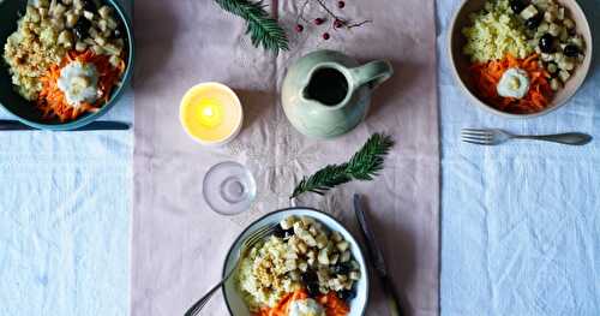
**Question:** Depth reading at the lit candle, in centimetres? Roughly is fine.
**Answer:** 138 centimetres

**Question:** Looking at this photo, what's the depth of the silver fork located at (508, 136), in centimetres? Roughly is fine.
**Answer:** 140 centimetres

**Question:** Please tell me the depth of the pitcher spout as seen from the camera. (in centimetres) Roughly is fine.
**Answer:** 128 centimetres

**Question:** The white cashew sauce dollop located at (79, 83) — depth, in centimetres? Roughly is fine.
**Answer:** 131 centimetres

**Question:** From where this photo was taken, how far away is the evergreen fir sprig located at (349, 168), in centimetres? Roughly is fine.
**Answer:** 137 centimetres

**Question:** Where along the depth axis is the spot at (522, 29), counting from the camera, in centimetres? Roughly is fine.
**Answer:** 136 centimetres

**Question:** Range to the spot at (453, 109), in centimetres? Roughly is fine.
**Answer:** 141 centimetres

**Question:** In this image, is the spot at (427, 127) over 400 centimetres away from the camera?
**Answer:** nope

